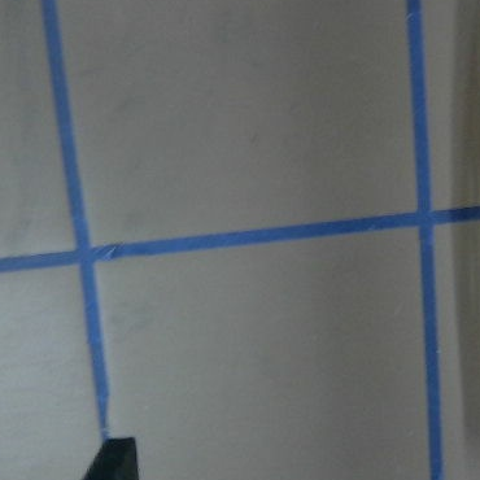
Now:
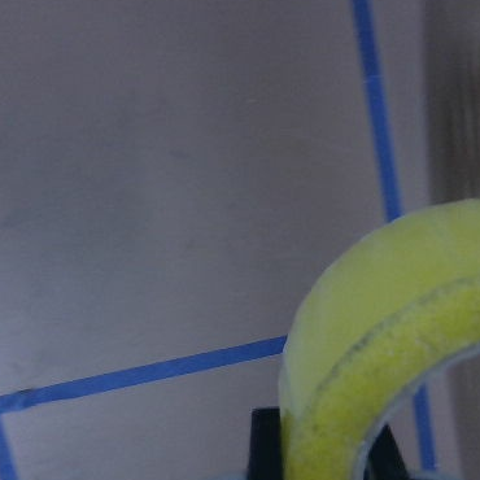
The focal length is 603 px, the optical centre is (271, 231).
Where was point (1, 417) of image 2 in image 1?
[94, 264]
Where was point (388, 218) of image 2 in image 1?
[417, 132]
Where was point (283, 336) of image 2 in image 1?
[320, 223]
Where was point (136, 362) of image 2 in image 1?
[203, 231]
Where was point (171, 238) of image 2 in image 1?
[240, 131]
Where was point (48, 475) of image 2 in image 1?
[126, 317]
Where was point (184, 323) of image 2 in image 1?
[244, 203]
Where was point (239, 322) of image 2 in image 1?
[288, 207]
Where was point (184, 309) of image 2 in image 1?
[245, 191]
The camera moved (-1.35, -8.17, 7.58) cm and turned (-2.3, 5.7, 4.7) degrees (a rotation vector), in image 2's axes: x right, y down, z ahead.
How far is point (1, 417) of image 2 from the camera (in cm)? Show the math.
Same point in image 1: (94, 264)
Lens distortion: small
Corrected for the turn = (94, 264) rotated by (2.3, -5.7, -4.7) degrees = (30, 258)
Disparity in y = 258 - 417 = -159 px
Pixels from centre = 258 - 231 = 27 px
Depth = (focal length * move down - pixels from centre * move ahead) / disparity = (603 * (-8.17) - 27 * 7.58) / (-159) = (-4926.51 - 204.66) / (-159) = -5131.17 / (-159) = 32.3 cm
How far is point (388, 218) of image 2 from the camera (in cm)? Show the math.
Same point in image 1: (417, 132)
Lens distortion: small
Corrected for the turn = (417, 132) rotated by (2.3, -5.7, -4.7) degrees = (346, 100)
Disparity in y = 100 - 218 = -118 px
Pixels from centre = 100 - 231 = -131 px
Depth = (focal length * move down - pixels from centre * move ahead) / disparity = (603 * (-8.17) - (-131) * 7.58) / (-118) = (-4926.51 - (-992.98)) / (-118) = -3933.53 / (-118) = 33.3 cm
